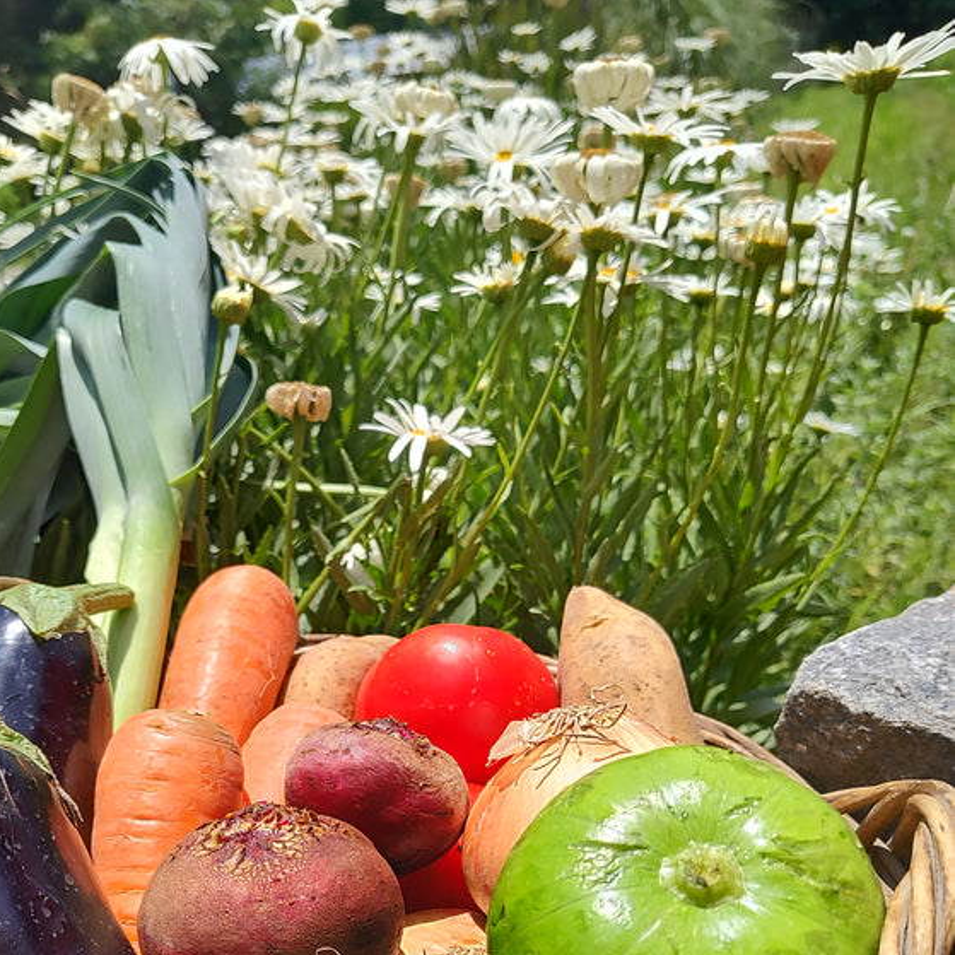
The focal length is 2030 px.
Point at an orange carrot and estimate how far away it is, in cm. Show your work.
Pixel: (158, 798)
Endpoints: (106, 899), (200, 714)
Apparent size = √((200 - 106)² + (899 - 714)²) = 208 px
True size ≈ 6.9 cm
Depth = focal length · true size / apparent size = 2030 · 6.9 / 208 = 67.3 cm
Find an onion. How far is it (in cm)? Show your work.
Pixel: (542, 778)
Endpoints: (463, 856), (622, 699)
Apparent size = √((622 - 463)² + (856 - 699)²) = 223 px
True size ≈ 7.0 cm
Depth = focal length · true size / apparent size = 2030 · 7.0 / 223 = 63.7 cm
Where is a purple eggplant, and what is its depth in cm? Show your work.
Pixel: (40, 675)
Endpoints: (2, 593), (87, 843)
Apparent size = √((87 - 2)² + (843 - 593)²) = 264 px
True size ≈ 8.6 cm
Depth = focal length · true size / apparent size = 2030 · 8.6 / 264 = 66.1 cm
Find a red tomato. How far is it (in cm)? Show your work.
Pixel: (458, 689)
Endpoints: (361, 687), (557, 691)
Apparent size = √((557 - 361)² + (691 - 687)²) = 196 px
True size ≈ 6.9 cm
Depth = focal length · true size / apparent size = 2030 · 6.9 / 196 = 71.5 cm
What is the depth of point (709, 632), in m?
0.869
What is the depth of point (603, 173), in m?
0.692
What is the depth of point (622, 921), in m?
0.516
